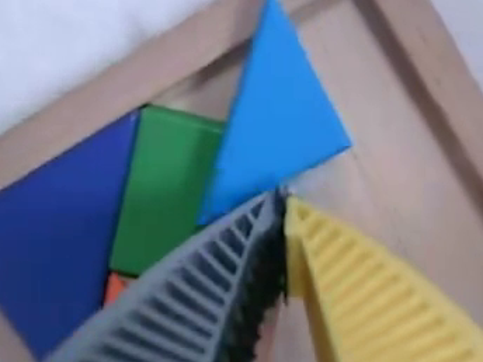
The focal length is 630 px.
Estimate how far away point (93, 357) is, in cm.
8.3
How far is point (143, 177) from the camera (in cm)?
13.3
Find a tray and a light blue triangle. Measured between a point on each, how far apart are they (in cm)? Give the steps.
Tray: pixel (461, 145), depth ≈ 14.2 cm
Light blue triangle: pixel (280, 108), depth ≈ 12.9 cm
Offset in the image plane ≈ 4.1 cm
Depth offset = 14.2 − 12.9 = 1.3 cm
Straight-line distance = √(offset in the image plane² + depth offset²) = √(4.1² + 1.3²) = 4.3 cm
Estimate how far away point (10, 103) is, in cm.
14.0
